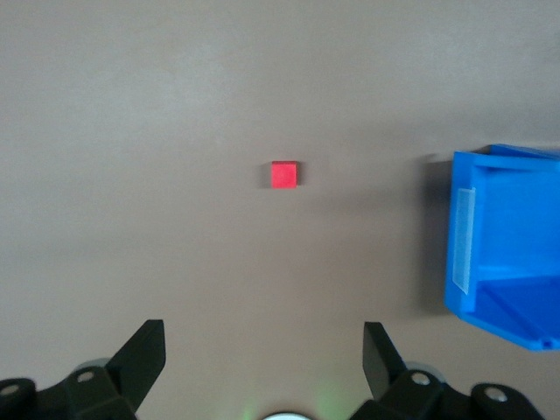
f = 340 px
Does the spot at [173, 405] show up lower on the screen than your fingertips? yes
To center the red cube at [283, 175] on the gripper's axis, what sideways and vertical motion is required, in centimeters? 1.1 cm to the right / 8.8 cm up
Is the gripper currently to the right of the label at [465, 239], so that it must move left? no
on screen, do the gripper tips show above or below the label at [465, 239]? below
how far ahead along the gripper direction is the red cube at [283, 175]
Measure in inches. approximately 13.1 in
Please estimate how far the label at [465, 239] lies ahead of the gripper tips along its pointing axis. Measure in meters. approximately 0.304 m
